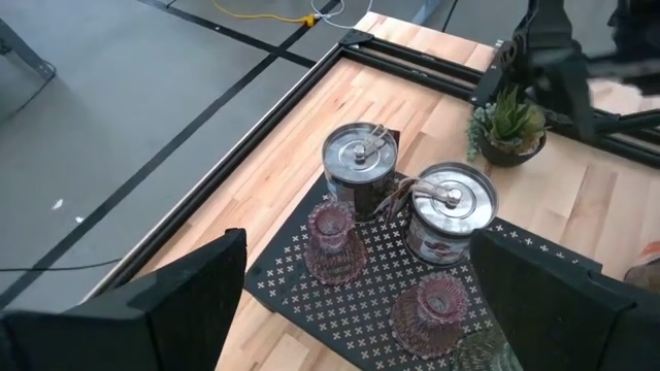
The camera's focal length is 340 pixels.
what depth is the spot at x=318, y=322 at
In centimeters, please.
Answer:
~33.6 centimeters.
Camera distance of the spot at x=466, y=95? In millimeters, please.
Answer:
~657 millimeters.
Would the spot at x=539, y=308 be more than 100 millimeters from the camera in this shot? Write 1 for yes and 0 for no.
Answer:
0
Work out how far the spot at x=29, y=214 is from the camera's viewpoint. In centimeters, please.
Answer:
~163.8 centimeters.
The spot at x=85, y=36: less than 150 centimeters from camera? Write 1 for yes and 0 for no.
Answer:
0
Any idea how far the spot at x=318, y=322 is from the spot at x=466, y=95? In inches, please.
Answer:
~20.9 inches.
